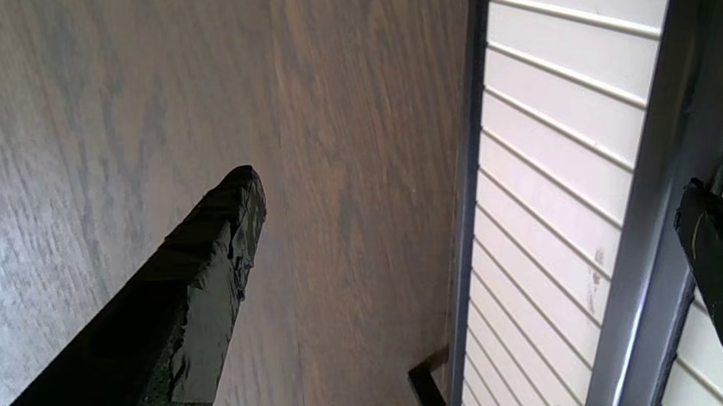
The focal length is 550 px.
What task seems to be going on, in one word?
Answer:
Unclear
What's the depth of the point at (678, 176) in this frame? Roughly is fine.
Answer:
Around 5 inches
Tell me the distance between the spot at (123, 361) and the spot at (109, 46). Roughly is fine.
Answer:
Around 12 inches
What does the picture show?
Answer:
Black-wrapped gripper fingers are in front of a brown wood-grain surface, beside a white ridged panel with a dark frame.
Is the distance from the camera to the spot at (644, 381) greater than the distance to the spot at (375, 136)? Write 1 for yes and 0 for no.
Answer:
0
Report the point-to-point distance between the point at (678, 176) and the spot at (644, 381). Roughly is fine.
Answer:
Around 3 inches
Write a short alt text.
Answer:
Black gripper fingers near a wood-grain surface and a white slatted panel.
